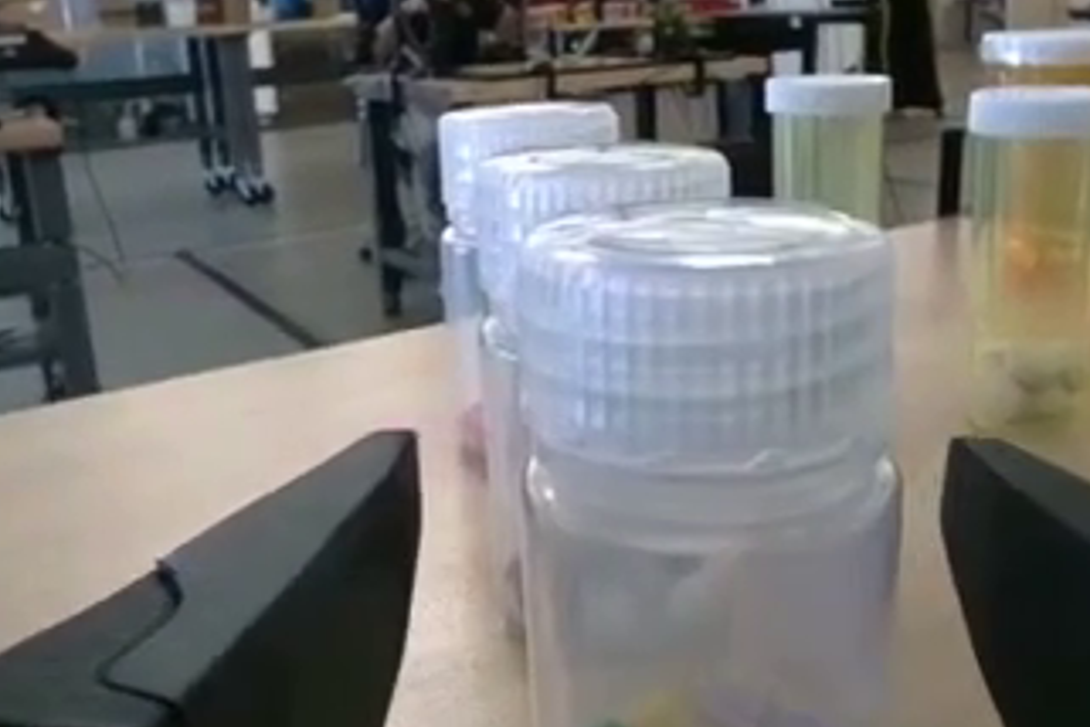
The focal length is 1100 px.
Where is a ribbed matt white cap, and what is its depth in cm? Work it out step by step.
Location: (701, 307)
Edge pixels: (517, 334), (891, 334)
Size in pixels = 891 - 517 = 374 px
Physical size ~ 3.1 cm
Depth = focal length * physical size / size in pixels = 1100 * 3.1 / 374 = 9.1 cm
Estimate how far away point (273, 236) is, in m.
4.507
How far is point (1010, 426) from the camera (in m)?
0.204
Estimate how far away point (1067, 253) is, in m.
0.199
